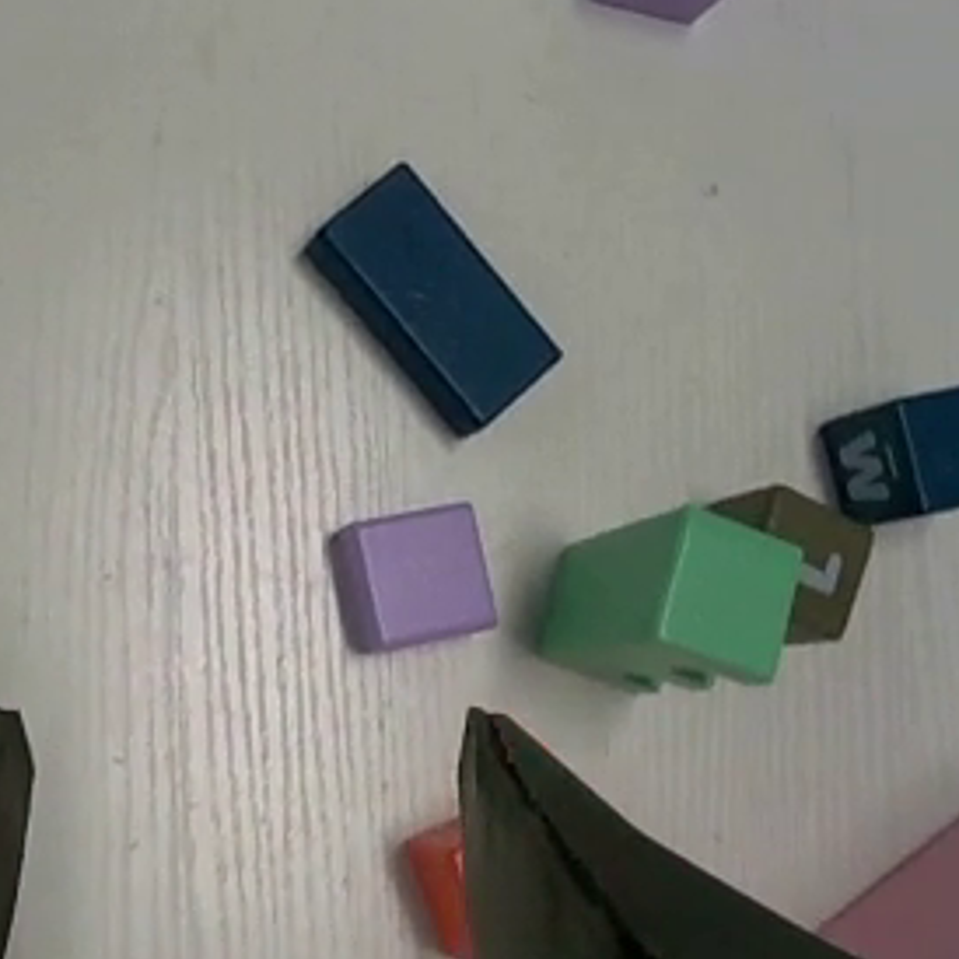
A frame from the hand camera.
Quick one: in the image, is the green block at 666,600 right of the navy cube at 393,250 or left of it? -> Right.
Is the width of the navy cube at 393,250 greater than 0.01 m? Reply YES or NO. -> YES.
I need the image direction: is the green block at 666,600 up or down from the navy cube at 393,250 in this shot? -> Down.
